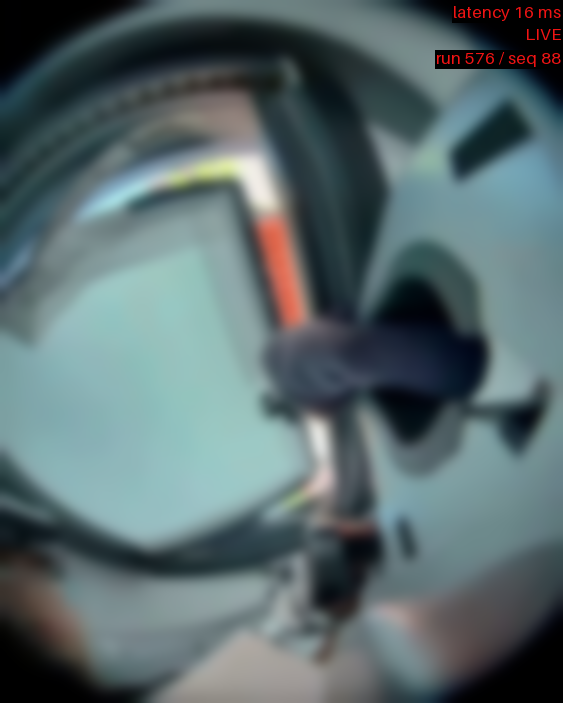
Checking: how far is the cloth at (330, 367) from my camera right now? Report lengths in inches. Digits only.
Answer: 3.3
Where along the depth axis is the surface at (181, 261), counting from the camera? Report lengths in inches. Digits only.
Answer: 8.2
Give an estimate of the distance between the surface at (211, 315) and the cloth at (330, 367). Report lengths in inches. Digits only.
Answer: 8.9
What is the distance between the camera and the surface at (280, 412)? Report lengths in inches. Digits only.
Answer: 13.0
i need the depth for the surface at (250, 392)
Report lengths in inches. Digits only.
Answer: 12.8
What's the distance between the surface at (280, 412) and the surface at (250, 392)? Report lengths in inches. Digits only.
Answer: 3.0
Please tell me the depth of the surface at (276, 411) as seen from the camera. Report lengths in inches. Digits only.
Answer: 12.8
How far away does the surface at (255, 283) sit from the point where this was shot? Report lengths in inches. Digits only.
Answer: 9.3
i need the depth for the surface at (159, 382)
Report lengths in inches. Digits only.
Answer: 9.6
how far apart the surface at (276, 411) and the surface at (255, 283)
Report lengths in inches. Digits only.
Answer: 9.5
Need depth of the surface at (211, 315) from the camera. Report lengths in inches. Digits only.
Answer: 10.0
